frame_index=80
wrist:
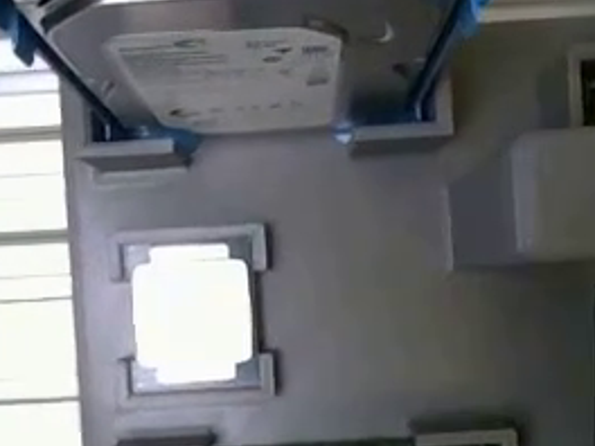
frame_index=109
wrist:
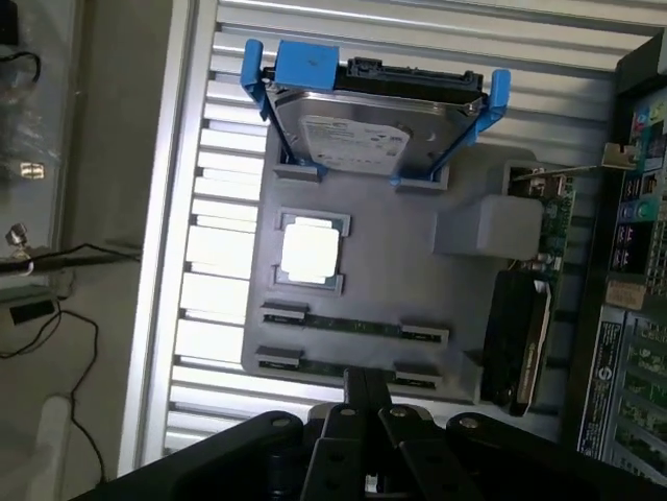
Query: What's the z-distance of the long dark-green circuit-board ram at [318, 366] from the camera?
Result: 33.3 centimetres
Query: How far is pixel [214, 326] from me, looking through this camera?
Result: 34.3 centimetres
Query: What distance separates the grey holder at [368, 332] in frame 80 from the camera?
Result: 33.1 centimetres
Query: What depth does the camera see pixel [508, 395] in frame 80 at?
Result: 32.8 centimetres
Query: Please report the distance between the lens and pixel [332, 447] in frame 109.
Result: 8.8 centimetres
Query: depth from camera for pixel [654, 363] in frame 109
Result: 28.0 centimetres
